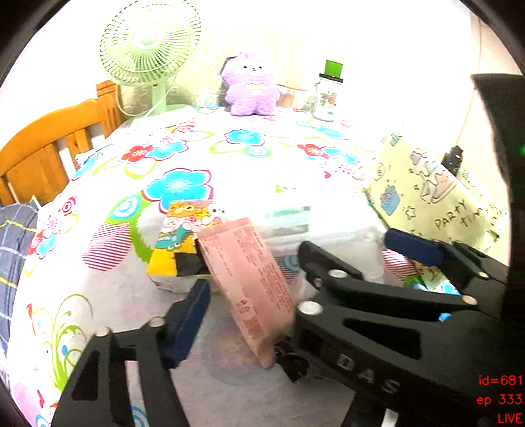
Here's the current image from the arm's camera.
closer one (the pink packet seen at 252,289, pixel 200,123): The pink packet seen at 252,289
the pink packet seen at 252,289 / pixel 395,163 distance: 7.5 inches
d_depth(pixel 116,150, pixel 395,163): 3.9 inches
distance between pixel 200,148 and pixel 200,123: 5.6 inches
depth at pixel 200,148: 11.3 inches
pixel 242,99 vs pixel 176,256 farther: Pixel 242,99
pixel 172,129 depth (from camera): 13.8 inches
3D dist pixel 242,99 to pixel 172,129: 7.0 inches
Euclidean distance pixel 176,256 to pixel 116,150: 12.1 inches
